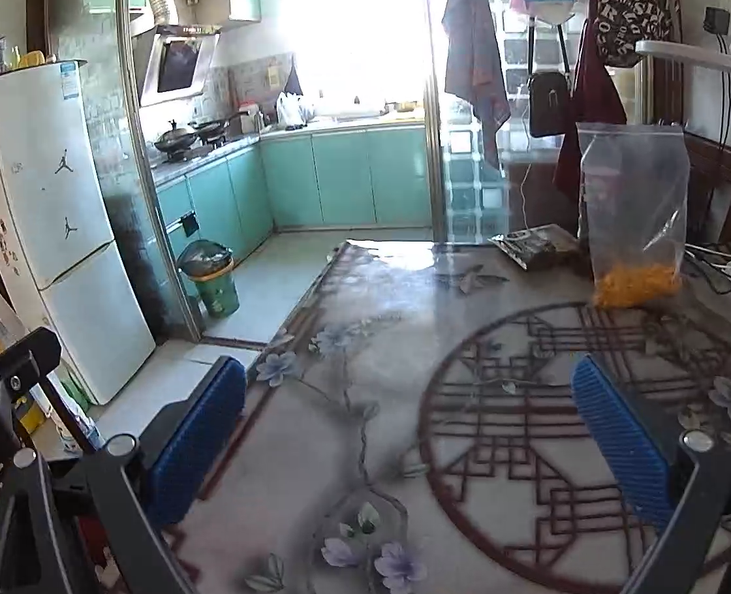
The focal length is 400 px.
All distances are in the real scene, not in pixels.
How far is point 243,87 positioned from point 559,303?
11.052 ft

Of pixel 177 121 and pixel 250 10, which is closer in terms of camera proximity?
pixel 177 121

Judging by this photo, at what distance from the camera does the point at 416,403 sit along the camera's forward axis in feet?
1.415

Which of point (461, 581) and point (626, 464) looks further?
point (461, 581)

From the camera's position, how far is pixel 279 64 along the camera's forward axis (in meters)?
2.876

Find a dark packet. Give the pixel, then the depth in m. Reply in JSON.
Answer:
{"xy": [538, 247], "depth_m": 0.633}

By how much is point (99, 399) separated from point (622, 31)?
7.511 ft

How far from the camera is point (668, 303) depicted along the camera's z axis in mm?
483

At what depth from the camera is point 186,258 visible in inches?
79.08

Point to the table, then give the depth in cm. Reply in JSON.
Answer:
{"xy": [348, 423], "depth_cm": 42.1}

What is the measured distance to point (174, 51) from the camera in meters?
2.073

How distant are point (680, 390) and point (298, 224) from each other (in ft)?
9.514

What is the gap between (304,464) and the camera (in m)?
0.378

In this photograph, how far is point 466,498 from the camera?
318 mm

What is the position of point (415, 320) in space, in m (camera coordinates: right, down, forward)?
(0.070, 0.034, 0.567)

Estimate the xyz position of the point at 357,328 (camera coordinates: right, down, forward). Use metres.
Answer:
(-0.012, 0.044, 0.574)

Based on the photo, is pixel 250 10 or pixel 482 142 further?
pixel 250 10

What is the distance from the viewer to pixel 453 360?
18.98 inches

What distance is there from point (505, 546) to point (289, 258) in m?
2.499
